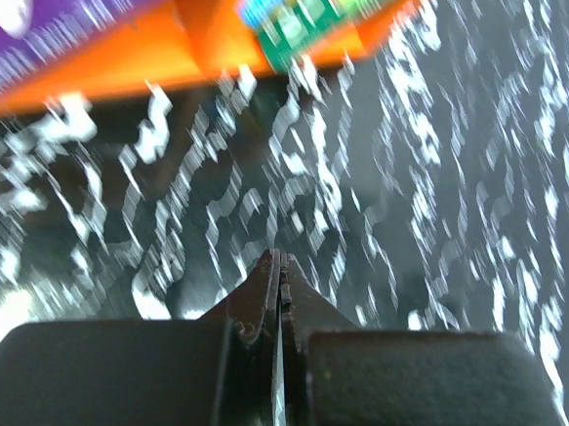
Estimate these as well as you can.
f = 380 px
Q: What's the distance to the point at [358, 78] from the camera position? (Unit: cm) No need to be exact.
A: 35 centimeters
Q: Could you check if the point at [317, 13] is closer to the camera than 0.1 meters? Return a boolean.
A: false
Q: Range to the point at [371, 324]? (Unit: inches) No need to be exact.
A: 3 inches
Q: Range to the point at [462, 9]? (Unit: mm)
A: 439 millimeters
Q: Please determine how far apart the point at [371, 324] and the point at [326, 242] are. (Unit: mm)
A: 225 millimeters
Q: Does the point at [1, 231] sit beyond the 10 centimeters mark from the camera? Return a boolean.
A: true
